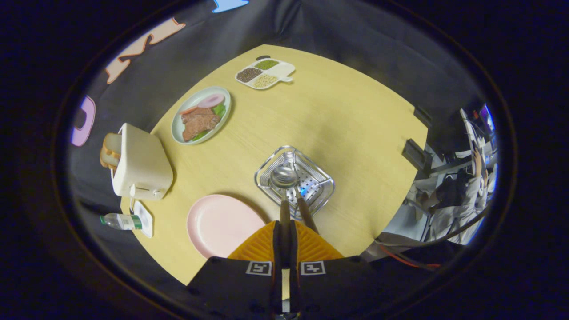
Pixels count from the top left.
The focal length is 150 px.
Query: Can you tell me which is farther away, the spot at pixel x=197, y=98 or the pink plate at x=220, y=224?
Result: the spot at pixel x=197, y=98
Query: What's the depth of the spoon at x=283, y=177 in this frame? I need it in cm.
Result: Maybe 22.9 centimeters.
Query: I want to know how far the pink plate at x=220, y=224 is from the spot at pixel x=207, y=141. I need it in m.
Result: About 0.226 meters apart.
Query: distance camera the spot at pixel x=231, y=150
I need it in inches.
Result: It's about 12.1 inches away.
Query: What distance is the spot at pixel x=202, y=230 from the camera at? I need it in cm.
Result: I'd estimate 25.4 centimeters.
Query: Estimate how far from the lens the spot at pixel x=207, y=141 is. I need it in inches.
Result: It's 12.5 inches away.
